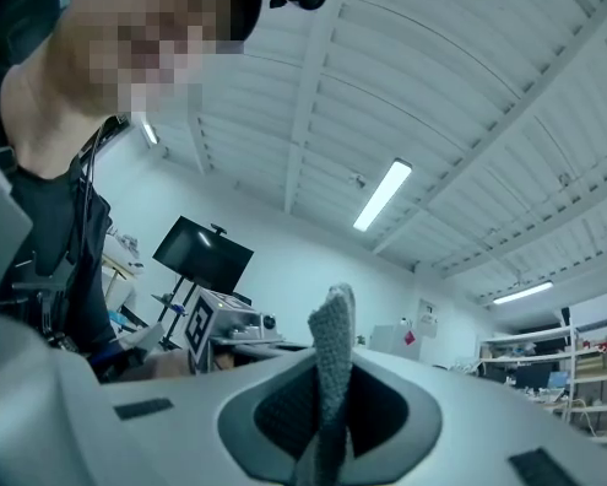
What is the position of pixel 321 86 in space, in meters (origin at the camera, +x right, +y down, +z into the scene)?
(0.128, -1.600, 1.586)

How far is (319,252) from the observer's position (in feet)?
10.281

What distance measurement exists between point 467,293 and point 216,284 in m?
4.765

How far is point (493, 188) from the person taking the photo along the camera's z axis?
144.9cm

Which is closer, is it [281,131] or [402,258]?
[281,131]

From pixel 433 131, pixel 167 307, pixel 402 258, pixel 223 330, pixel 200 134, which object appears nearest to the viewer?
pixel 223 330

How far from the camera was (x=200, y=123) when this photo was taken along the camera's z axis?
8.342 feet

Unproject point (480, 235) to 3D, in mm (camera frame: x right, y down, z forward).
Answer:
(2620, -160, 2022)

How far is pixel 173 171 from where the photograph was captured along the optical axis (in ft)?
11.124

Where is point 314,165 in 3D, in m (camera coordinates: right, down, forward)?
(0.130, -1.069, 2.448)

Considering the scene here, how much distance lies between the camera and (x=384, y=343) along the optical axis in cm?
226.2

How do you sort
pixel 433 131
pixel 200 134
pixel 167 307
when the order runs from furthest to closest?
pixel 200 134, pixel 167 307, pixel 433 131

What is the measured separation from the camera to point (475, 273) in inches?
100.81

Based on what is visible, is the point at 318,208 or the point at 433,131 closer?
the point at 433,131

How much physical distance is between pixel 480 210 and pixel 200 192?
4.490 metres

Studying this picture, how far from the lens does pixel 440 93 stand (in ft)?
3.699

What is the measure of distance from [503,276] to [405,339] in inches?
98.32

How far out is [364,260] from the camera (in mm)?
3165

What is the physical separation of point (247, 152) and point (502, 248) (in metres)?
4.267

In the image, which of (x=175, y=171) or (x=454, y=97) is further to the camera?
(x=175, y=171)

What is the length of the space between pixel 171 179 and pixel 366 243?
3.991 meters

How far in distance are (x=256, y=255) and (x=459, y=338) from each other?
407.0 cm

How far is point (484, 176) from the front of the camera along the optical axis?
4.655ft
